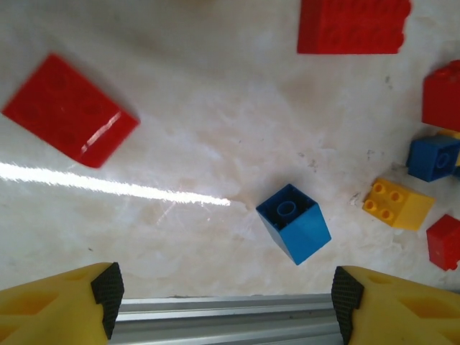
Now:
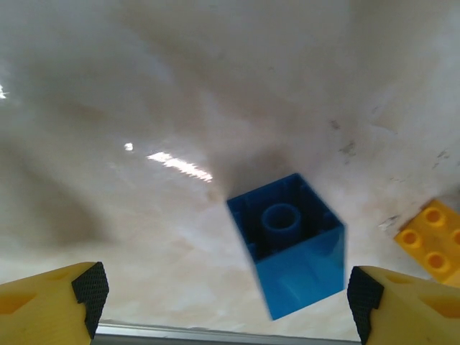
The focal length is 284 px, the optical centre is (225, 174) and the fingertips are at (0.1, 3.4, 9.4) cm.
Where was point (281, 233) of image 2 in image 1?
[288, 215]
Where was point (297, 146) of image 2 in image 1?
[285, 170]
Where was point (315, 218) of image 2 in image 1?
[303, 203]
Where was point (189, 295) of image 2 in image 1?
[246, 271]
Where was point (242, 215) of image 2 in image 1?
[266, 212]
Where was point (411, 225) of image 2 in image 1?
[369, 197]
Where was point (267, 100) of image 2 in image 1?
[264, 154]
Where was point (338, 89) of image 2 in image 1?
[297, 138]
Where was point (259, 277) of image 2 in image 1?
[283, 240]
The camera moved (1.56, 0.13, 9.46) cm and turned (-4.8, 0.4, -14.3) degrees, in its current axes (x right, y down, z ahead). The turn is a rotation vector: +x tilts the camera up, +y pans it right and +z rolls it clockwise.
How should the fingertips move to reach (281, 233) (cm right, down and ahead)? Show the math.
Match in image 1: (288, 215)
Lens distortion: small
With the camera's turn undone = (288, 215) rotated by (4.8, -0.4, 14.3) degrees = (276, 205)
Parallax in y = 205 - 233 = -28 px
Pixels from centre = 205 - 174 = 31 px
Depth = (focal length · move down - pixels from centre · move ahead) / parallax = (284 · 0.13 - 31 · 9.46) / (-28) = (36.92 - 293.26) / (-28) = -256.34 / (-28) = 9.2 cm
Right of the camera = (x - centre x) · depth / focal length = (281 - 225) · 9.2 / 284 = 1.8 cm
Down from the camera = (y - centre y) · depth / focal length = (233 - 174) · 9.2 / 284 = 1.9 cm
From the fingertips = (right, down, depth) - fingertips = (1.8, 1.9, 9.2) - (0.1, 3.4, 9.4) = (1.7, -1.5, -0.2) cm
If I closed now, would that point be between the fingertips? maybe
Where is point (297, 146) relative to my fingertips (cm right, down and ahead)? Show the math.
Match in image 1: (285, 170)
Lens distortion: small, but the shift is too small to rely on once the turn is undone
Depth ≈ 10.5 cm
Right of the camera = (x - centre x) · depth / focal length = (297 - 225) · 10.5 / 284 = 2.7 cm
Down from the camera = (y - centre y) · depth / focal length = (146 - 174) · 10.5 / 284 = -1.0 cm
From the fingertips = (right, down, depth) - fingertips = (2.7, -1.0, 10.5) - (0.1, 3.4, 9.4) = (2.6, -4.4, 1.1) cm
If I closed now, would that point be between the fingertips? no
